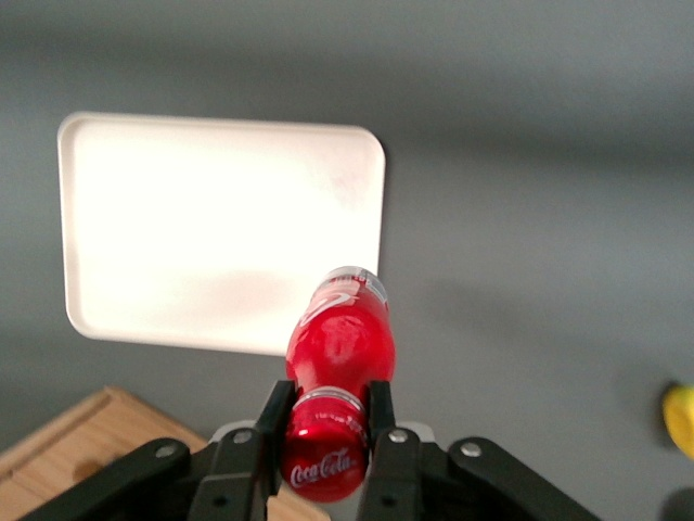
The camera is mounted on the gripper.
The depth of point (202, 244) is 501 millimetres.
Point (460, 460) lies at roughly 98 millimetres from the camera.
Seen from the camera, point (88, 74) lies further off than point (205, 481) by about 388 millimetres.
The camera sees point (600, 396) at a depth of 508 millimetres.
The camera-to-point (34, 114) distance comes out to 488 millimetres.
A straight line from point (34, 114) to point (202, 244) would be 248 millimetres long.
